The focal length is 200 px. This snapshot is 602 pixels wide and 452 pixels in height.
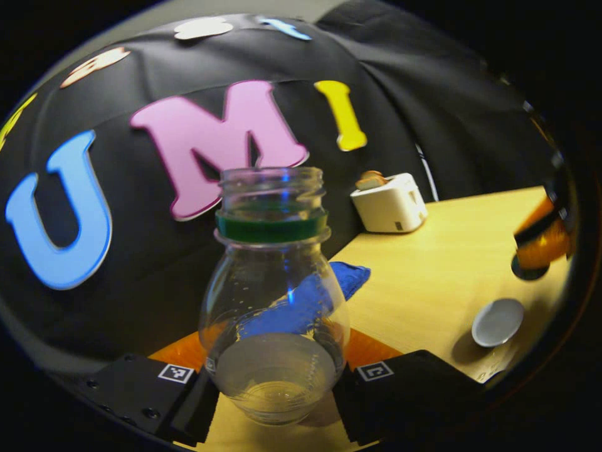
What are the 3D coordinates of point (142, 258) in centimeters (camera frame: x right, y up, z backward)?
(-31.2, -7.4, -30.0)

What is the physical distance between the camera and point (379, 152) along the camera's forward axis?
595mm

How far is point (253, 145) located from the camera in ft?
1.326

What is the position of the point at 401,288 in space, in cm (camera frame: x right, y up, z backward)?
(17.9, -12.0, -30.2)

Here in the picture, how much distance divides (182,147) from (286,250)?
398 millimetres

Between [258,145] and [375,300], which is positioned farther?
[258,145]

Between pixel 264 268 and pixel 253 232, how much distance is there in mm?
16

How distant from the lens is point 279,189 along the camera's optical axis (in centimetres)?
7.2

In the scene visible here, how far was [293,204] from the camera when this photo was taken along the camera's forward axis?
7.4 cm

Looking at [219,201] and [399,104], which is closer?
[219,201]

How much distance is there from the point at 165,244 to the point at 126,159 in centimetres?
22.7

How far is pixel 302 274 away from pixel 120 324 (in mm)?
496

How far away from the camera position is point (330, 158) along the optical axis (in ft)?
1.770

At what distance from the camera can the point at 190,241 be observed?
354mm

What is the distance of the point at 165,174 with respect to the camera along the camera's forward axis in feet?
1.045

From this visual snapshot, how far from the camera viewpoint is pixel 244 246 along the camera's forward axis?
0.074 m

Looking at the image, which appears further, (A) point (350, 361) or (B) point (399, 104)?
(B) point (399, 104)

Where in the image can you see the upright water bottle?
[273, 295]
